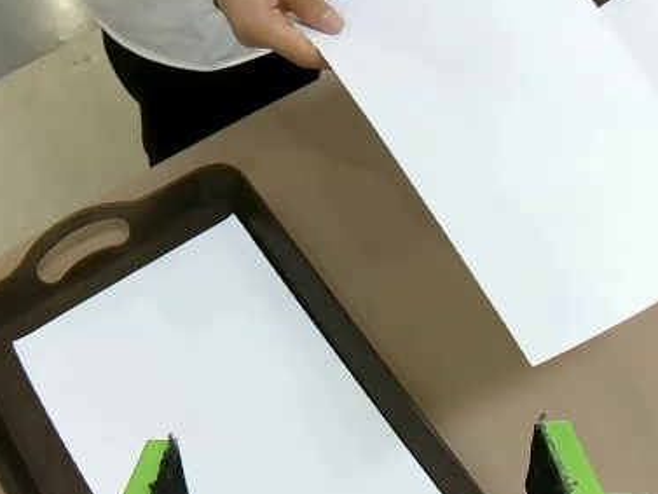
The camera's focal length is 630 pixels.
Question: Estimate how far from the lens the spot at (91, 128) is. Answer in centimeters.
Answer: 152.8 cm

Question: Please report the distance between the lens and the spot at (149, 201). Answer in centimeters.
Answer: 49.7 cm

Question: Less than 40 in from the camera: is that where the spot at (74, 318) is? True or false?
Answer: True

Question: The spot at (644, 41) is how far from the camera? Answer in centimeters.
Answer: 67.3 cm

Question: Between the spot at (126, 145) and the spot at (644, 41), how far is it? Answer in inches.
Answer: 48.3 in

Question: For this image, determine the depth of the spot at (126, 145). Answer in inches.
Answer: 59.6 in

